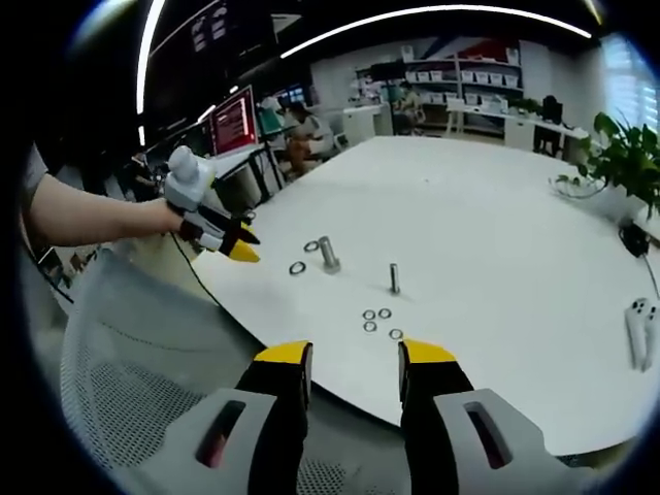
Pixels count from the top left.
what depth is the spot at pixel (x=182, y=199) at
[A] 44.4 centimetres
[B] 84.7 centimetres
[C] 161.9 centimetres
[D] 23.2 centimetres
D
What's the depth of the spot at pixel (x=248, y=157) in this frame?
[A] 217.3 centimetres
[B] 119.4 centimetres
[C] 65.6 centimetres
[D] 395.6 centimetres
C
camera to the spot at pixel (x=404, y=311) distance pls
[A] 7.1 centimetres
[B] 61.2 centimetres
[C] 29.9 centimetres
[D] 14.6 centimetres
C
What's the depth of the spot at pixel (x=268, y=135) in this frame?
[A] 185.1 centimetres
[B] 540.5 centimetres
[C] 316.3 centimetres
A
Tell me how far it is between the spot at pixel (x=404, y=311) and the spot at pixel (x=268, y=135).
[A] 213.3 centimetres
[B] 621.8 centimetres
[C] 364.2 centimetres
A
